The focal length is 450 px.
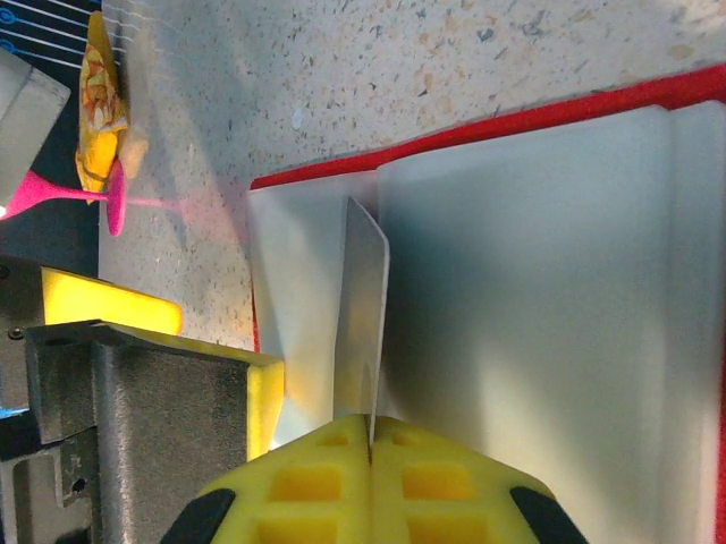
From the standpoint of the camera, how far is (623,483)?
2.92 inches

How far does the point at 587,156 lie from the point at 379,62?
0.230ft

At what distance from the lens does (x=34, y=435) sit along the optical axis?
3.68 inches

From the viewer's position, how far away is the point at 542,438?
0.085 m

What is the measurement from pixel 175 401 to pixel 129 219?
33.3 cm

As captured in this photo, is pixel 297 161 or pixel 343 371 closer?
pixel 343 371

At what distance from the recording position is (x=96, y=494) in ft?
0.323

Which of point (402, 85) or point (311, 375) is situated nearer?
point (402, 85)

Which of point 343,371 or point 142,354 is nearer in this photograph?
point 142,354

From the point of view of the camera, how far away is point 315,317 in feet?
0.463

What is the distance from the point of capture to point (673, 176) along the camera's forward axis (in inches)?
2.72

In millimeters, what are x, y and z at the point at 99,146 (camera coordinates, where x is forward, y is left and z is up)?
(408, 246, 120)

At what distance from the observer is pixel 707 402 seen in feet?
0.214

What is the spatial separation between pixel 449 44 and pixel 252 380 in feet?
0.321

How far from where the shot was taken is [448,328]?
10.3 centimetres

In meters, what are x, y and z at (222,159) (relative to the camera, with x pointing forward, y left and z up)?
(0.217, 0.069, 0.058)

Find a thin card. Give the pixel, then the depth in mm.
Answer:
(364, 319), 96 mm

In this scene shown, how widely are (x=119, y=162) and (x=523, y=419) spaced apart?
0.446 metres
